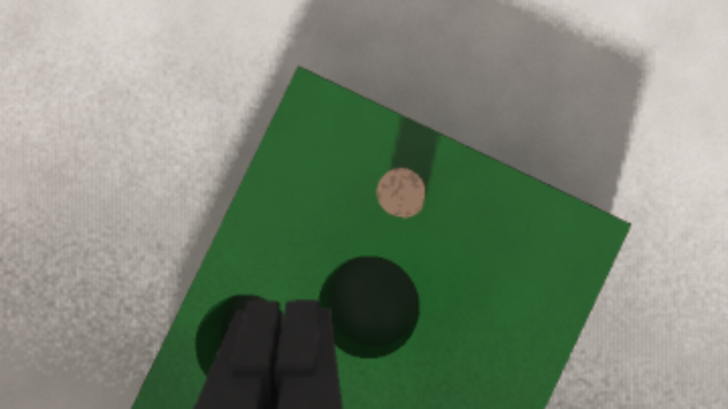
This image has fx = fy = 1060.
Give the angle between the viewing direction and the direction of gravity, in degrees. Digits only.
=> 4
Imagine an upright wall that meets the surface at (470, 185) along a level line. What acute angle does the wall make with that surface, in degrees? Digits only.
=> 90
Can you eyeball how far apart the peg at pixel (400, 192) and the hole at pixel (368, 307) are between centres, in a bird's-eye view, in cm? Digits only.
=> 3.7
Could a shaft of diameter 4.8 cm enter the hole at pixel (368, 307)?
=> No.
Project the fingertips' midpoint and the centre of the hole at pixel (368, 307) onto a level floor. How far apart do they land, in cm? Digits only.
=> 0.7
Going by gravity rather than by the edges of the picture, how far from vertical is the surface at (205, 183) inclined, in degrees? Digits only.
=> 90
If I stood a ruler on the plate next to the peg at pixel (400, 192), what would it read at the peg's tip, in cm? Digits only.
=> 5.1
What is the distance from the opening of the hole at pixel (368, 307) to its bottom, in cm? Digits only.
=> 3.5
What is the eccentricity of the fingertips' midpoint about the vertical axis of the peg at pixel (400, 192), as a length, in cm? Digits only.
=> 3.3
